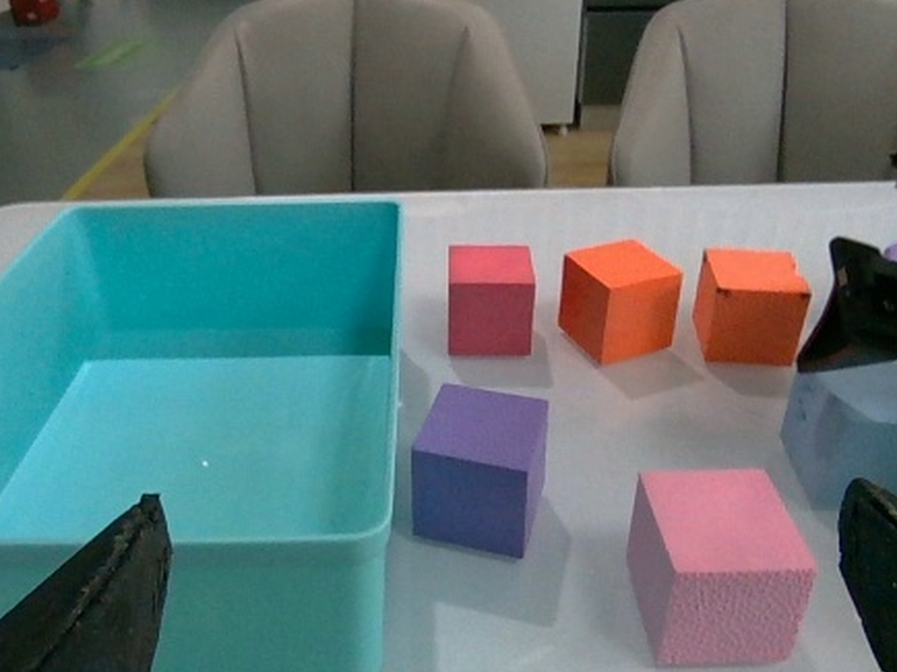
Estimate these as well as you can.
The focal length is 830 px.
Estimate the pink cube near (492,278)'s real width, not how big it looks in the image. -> Something like 58 mm.
